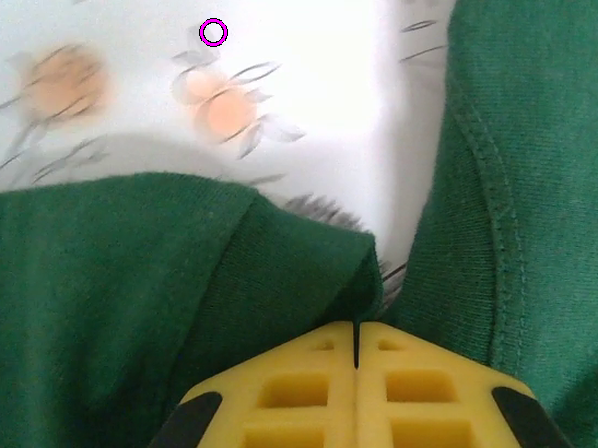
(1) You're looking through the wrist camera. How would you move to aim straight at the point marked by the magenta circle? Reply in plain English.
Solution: Go 3.5 cm to the left and 6.1 cm up.
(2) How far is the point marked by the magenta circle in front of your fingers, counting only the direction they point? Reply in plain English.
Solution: Roughly 4.0 cm.
